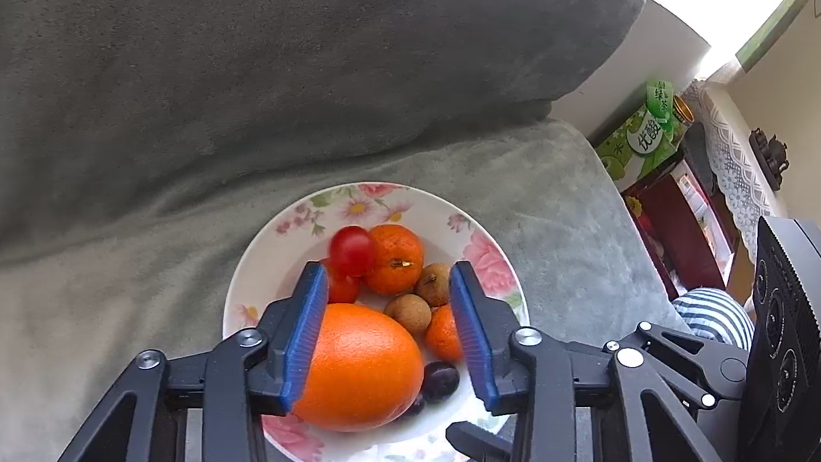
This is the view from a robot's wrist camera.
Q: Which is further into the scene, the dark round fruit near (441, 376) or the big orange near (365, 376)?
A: The dark round fruit is further.
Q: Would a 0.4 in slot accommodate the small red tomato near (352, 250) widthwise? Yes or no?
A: No
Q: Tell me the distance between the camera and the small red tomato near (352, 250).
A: It's 7.1 in away.
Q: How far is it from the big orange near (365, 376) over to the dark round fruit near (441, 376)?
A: My estimate is 2.7 in.
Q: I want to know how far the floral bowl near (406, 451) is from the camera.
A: Roughly 5.9 in.
